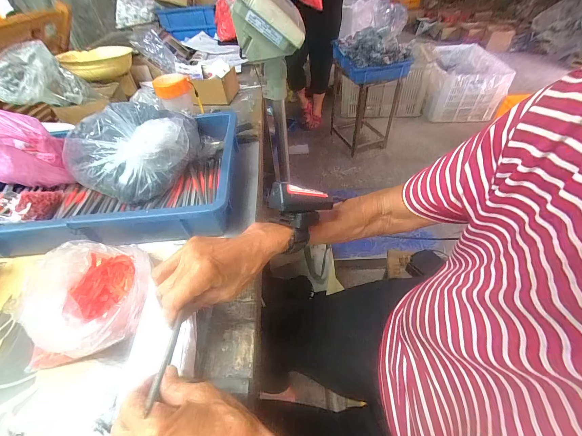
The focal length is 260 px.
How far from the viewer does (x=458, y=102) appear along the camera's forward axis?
1.631m

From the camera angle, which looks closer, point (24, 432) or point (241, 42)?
point (24, 432)

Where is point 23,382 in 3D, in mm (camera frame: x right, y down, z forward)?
(-304, 188, 299)

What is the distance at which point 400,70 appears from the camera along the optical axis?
3.973 ft

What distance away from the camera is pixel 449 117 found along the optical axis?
5.623ft

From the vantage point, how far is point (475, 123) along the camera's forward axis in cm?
172.7

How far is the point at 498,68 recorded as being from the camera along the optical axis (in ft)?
5.135

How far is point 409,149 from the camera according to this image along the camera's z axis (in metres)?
1.649

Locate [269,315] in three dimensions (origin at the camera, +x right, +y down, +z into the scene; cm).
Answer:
(-3.9, 18.1, 48.5)

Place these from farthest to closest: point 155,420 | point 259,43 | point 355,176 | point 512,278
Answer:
point 355,176 > point 259,43 > point 512,278 > point 155,420

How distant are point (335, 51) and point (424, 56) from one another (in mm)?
794

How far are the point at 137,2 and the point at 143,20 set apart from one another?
6.5cm

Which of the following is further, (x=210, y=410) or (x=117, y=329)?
(x=117, y=329)

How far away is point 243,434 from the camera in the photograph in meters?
0.182

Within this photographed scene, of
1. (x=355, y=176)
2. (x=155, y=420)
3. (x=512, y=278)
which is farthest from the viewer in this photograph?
(x=355, y=176)

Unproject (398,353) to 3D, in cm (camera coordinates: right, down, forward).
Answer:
(13.5, 17.0, 33.0)

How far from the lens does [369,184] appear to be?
1.478 metres

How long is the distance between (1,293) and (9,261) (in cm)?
5.5

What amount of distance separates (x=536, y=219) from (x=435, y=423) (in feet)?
0.691

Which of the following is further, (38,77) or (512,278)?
(38,77)

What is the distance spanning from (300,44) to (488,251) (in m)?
0.511

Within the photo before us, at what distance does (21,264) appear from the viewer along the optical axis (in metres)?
0.410

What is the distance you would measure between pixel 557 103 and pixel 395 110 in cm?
167.9
